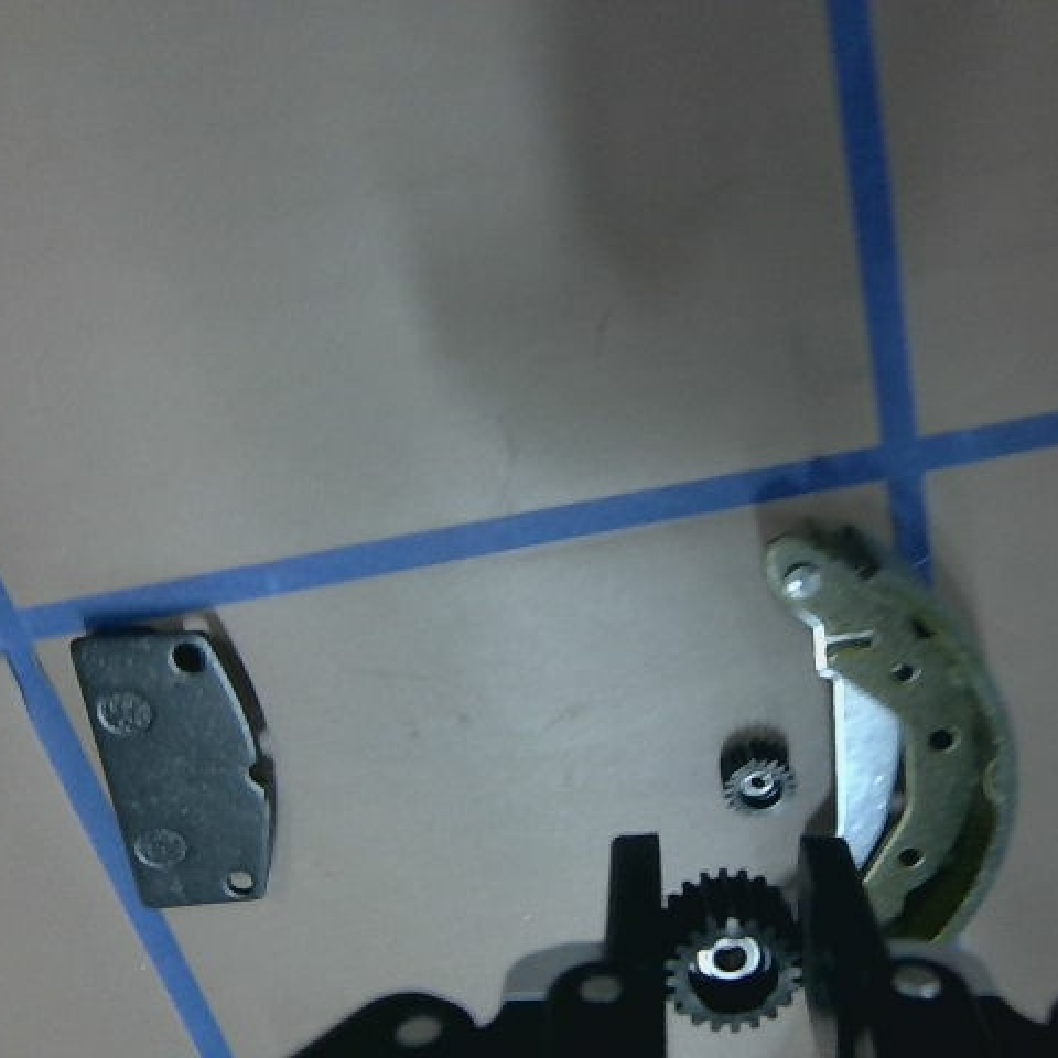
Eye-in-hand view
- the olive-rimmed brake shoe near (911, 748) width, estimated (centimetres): 4.6
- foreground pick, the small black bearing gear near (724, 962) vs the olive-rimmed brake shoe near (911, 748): small black bearing gear
